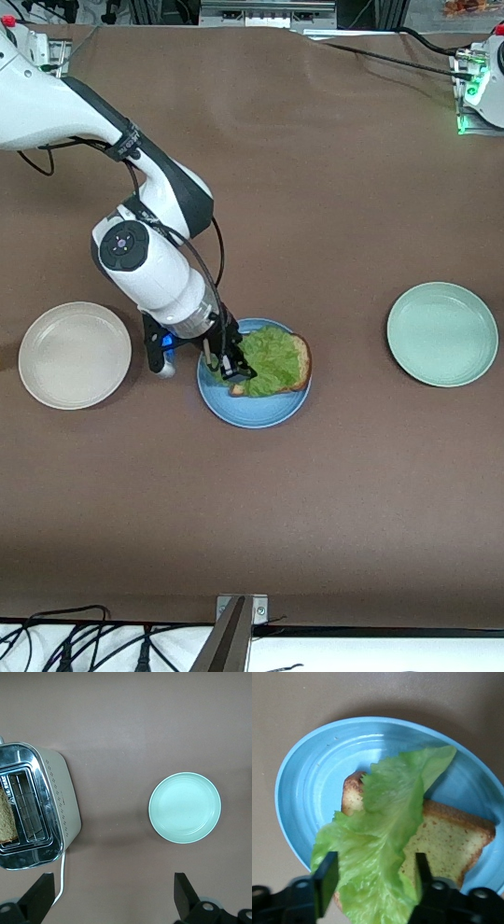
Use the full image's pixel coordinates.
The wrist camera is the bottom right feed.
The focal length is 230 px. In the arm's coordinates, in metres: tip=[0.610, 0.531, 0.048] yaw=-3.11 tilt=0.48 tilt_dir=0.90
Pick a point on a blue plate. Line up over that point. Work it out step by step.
Blue plate: pixel (307, 791)
Spot straight below the gripper: (377, 865)
Error right in the image ~ -0.085 m
Error up in the image ~ 0.021 m
Image right, in the arm's axes = (cos(yaw), sin(yaw)) = (cos(-3.11), sin(-3.11)) = (-1.000, -0.032)
Image up, in the arm's axes = (-sin(yaw), cos(yaw)) = (0.032, -1.000)
Move = error right * image right + error up * image up = -0.085 * (-1.000, -0.032) + 0.021 * (0.032, -1.000) = (0.086, -0.018) m
Goal = tip + move = (0.610, 0.531) + (0.086, -0.018) = (0.696, 0.513) m
Distance to move = sqrt(0.086**2 + (-0.018)**2) = 0.088 m
Lined up before moving (within 0.02 m)? 0.088 >= 0.02, so no
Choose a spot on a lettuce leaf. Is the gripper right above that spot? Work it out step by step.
Lettuce leaf: pixel (380, 827)
Spot straight below the gripper: (377, 865)
Error right in the image ~ 0.001 m
Error up in the image ~ 0.029 m
Image right, in the arm's axes = (cos(yaw), sin(yaw)) = (cos(-3.11), sin(-3.11)) = (-1.000, -0.032)
Image up, in the arm's axes = (-sin(yaw), cos(yaw)) = (0.032, -1.000)
Move = error right * image right + error up * image up = 0.001 * (-1.000, -0.032) + 0.029 * (0.032, -1.000) = (0.000, -0.029) m
Goal = tip + move = (0.610, 0.531) + (0.000, -0.029) = (0.610, 0.502) m
Distance to move = sqrt(0.000**2 + (-0.029)**2) = 0.029 m
Lined up (within 0.02 m)? 0.029 >= 0.02, so no
